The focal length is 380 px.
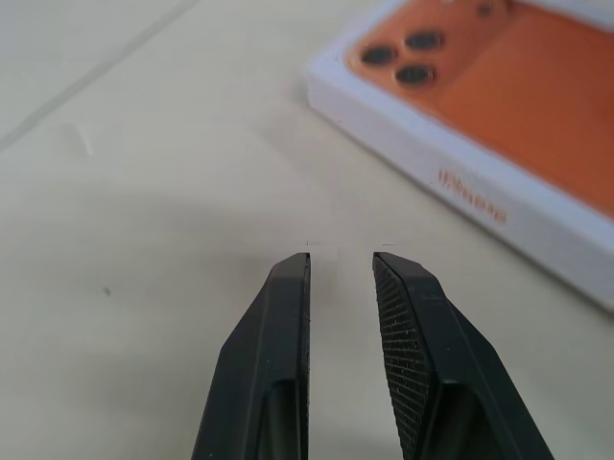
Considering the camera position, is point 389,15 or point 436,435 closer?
point 436,435

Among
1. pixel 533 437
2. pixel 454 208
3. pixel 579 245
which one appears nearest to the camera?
pixel 533 437

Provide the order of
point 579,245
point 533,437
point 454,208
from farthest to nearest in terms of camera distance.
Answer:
point 454,208 > point 579,245 > point 533,437

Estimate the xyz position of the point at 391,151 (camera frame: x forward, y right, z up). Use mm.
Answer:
(155, 35, 33)

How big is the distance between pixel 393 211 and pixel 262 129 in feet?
0.235

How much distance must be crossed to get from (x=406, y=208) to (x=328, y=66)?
6.8 centimetres

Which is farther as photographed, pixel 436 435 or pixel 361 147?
pixel 361 147

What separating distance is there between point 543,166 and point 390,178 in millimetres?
55

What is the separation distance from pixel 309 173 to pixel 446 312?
103 mm

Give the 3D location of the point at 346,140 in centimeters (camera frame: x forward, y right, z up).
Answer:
(17.0, 1.8, 4.1)

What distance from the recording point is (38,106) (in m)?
0.189

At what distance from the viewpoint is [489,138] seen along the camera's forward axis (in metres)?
0.132

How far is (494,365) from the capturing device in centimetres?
6.2

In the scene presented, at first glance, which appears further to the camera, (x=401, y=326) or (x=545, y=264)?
(x=545, y=264)

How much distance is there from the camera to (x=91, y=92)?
0.194 m

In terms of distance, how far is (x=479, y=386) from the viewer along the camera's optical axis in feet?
0.189

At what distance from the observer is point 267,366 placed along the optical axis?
0.060 metres

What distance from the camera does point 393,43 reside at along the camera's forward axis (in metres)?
0.159

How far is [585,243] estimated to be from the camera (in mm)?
113

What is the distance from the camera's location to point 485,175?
0.126 meters

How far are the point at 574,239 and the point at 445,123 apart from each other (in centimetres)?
5.7

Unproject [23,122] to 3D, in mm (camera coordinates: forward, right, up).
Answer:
(183, -139, 54)

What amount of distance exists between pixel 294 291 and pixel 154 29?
0.216m
